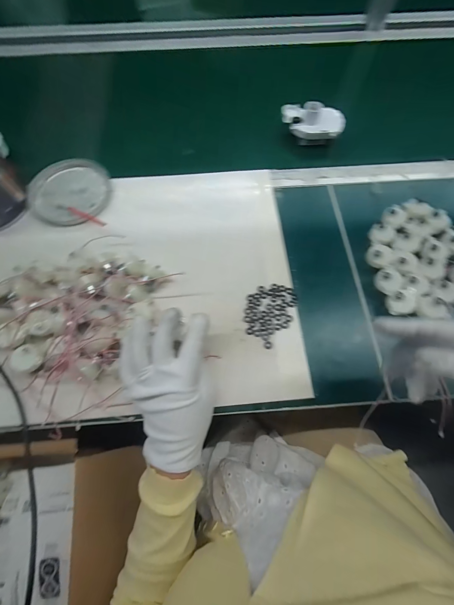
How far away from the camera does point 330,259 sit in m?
0.388

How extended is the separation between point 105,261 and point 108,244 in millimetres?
30

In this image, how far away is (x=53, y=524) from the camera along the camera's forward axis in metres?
0.387

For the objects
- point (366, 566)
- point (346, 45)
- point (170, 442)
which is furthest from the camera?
point (346, 45)

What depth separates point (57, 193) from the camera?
42.2 cm

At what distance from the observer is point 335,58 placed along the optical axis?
709 mm

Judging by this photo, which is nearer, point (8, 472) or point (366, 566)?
point (366, 566)

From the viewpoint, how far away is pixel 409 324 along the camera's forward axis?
0.699 feet

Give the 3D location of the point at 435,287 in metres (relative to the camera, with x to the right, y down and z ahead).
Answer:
(0.273, -0.020, 0.338)

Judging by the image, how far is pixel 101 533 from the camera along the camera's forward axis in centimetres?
32.5

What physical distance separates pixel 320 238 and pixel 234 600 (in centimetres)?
41.1

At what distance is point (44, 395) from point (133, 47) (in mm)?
769

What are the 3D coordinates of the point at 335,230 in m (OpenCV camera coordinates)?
(0.171, -0.113, 0.406)

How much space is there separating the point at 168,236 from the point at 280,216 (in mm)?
181

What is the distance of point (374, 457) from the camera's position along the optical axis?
369mm

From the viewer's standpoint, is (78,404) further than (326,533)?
Yes

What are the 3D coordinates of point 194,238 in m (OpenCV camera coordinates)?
(-0.051, -0.100, 0.406)

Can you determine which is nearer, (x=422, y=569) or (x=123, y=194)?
(x=422, y=569)

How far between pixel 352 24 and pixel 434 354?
85.4cm

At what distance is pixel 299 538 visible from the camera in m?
0.219

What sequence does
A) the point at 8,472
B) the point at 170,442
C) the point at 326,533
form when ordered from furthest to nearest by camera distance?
the point at 8,472
the point at 170,442
the point at 326,533

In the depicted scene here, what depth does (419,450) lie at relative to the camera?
2.860 ft

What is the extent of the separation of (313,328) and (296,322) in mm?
26
